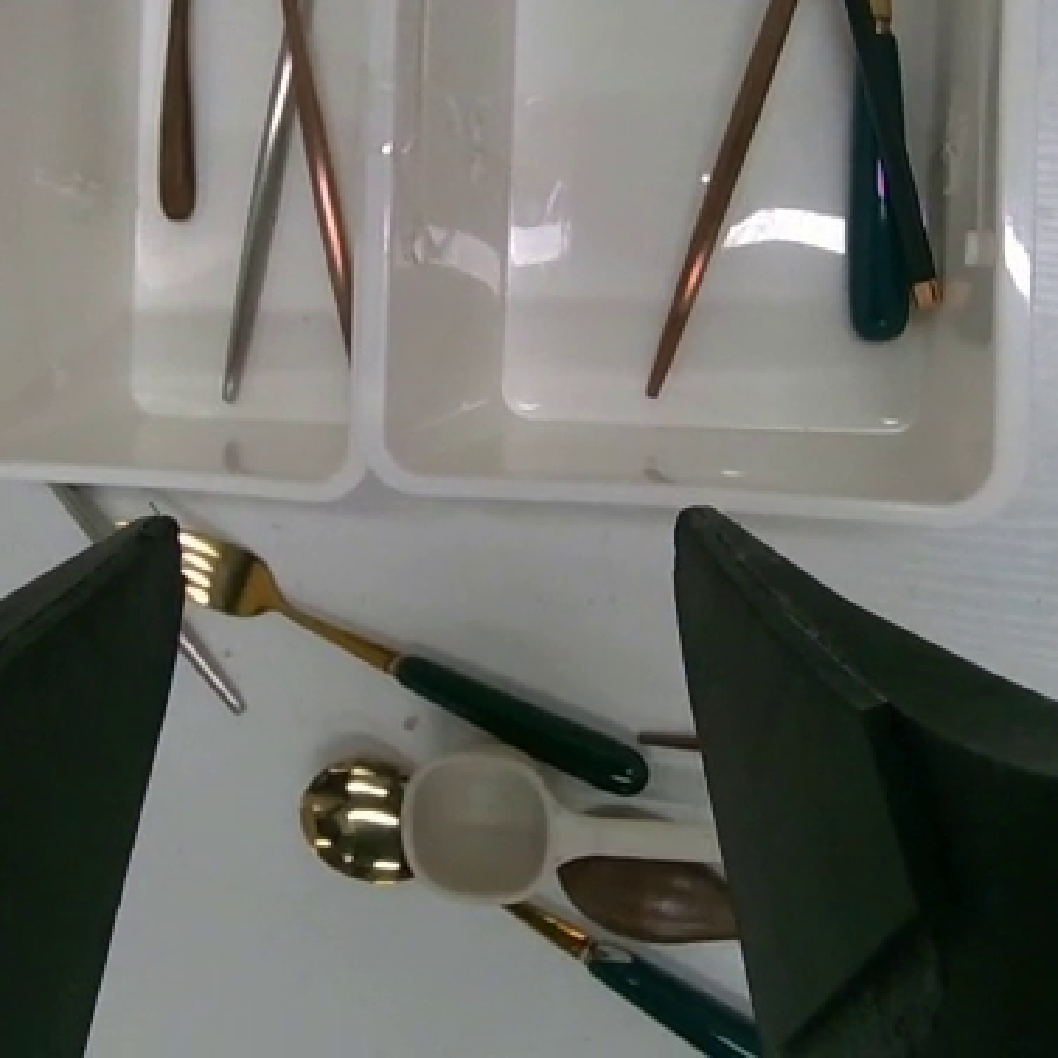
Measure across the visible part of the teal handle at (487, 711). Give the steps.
Actual size ≈ 8.5 cm
Edges: (391, 671), (647, 780)
Size in pixels = √((647 − 391)² + (780 − 671)²) = 278 px
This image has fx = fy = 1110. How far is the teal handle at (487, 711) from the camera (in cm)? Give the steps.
Depth = focal length × actual size / size in pixels = 1110 × 8.5 / 278 = 33.9 cm
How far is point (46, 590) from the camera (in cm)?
11.3
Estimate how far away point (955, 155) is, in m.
0.27
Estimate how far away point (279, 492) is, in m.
0.27
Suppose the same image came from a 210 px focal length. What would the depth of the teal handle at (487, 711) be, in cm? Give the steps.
Depth = focal length × actual size / size in pixels = 210 × 8.5 / 278 = 6.4 cm
